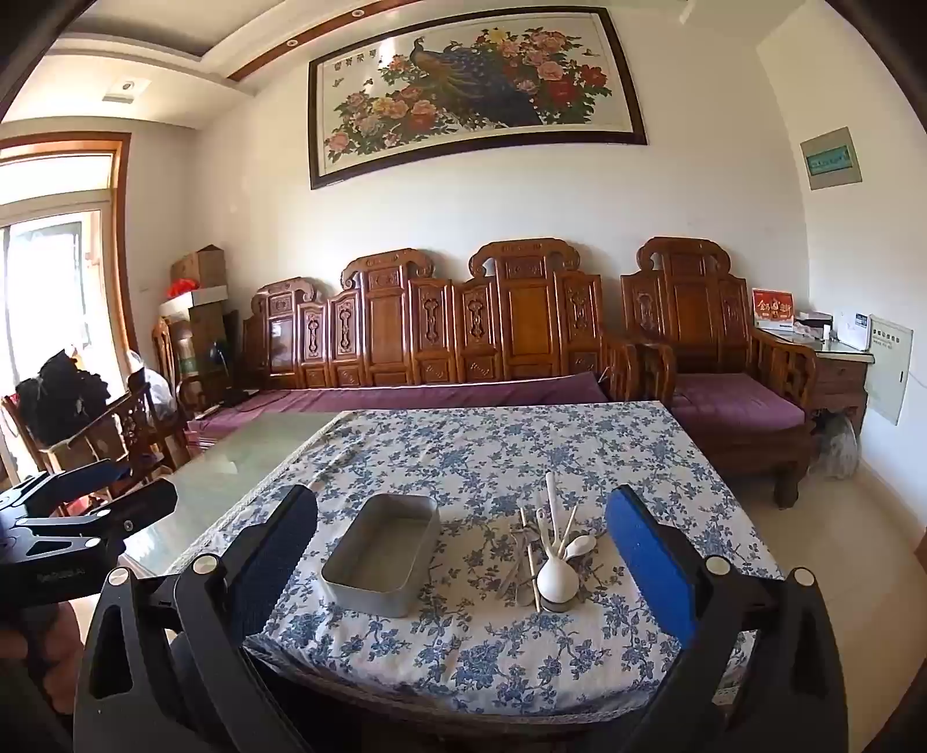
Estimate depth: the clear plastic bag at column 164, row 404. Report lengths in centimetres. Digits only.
152.2

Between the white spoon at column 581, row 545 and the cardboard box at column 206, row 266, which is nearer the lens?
white spoon

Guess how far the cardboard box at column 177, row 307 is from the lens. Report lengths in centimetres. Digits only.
164.5

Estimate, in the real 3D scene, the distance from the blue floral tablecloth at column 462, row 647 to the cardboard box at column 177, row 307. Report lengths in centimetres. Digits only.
233.5

